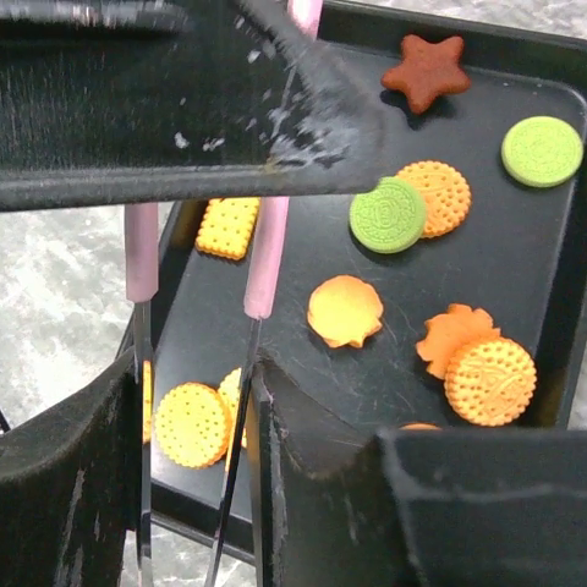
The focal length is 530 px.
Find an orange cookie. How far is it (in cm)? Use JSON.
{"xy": [456, 327], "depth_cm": 28.9}
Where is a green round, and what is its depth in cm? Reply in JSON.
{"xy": [388, 210], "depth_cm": 31.3}
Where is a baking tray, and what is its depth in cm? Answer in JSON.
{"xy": [514, 265], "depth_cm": 31.1}
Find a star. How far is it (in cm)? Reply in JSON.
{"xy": [428, 76], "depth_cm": 32.7}
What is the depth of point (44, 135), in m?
0.073
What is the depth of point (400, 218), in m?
0.310
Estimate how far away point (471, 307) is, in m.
0.310
